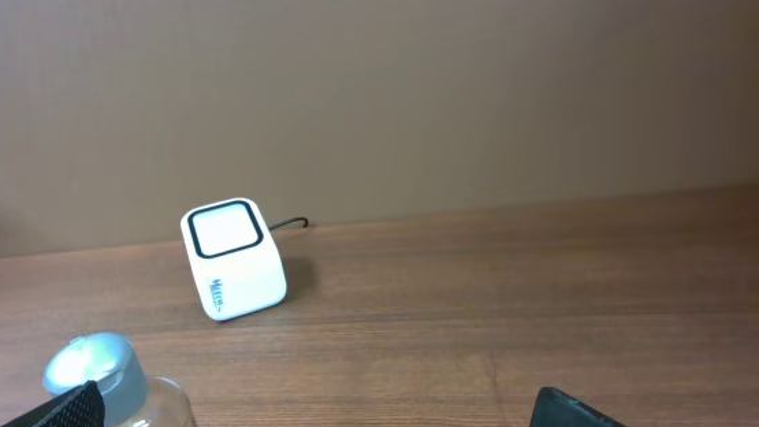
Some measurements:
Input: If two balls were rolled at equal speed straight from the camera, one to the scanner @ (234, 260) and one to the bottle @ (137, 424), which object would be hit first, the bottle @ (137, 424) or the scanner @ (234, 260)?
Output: the bottle
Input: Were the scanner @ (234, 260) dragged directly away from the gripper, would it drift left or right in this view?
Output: left
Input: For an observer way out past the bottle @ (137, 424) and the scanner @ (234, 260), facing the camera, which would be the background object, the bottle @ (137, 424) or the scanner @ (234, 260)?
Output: the bottle
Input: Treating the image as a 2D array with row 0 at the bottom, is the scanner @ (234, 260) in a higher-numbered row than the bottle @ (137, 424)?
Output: yes
